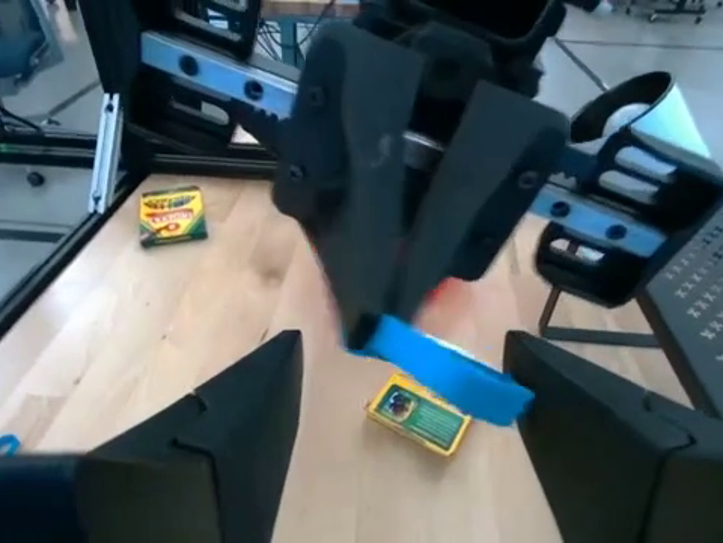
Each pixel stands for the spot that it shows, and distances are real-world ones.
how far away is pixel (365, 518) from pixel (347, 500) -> 0.017 meters.
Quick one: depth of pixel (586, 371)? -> 0.084 meters.
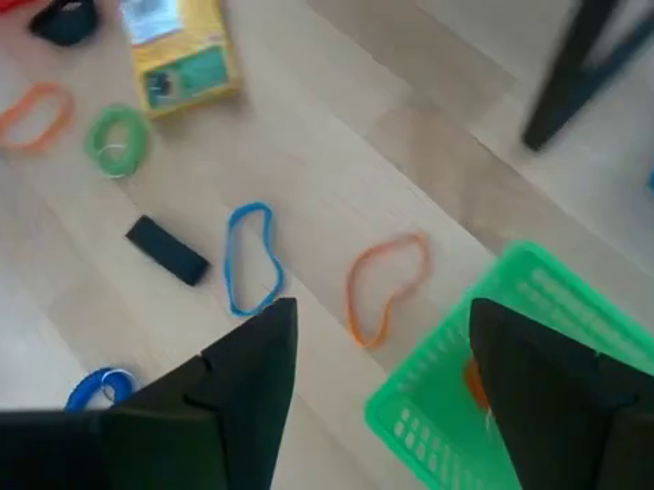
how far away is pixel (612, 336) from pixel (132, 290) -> 0.279 meters.
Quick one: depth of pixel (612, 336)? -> 0.197 meters.
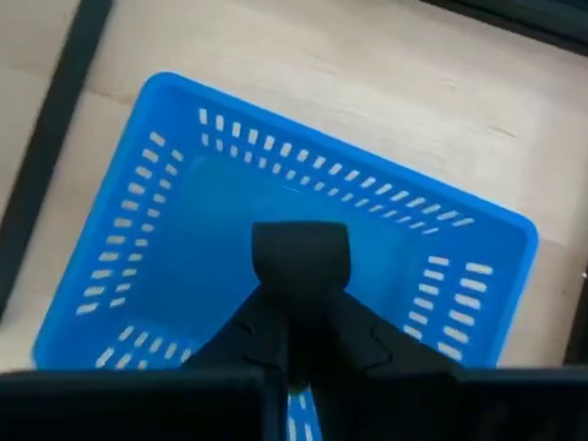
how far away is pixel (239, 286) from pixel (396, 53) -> 0.143 meters.
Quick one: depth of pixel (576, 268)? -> 0.217 meters.
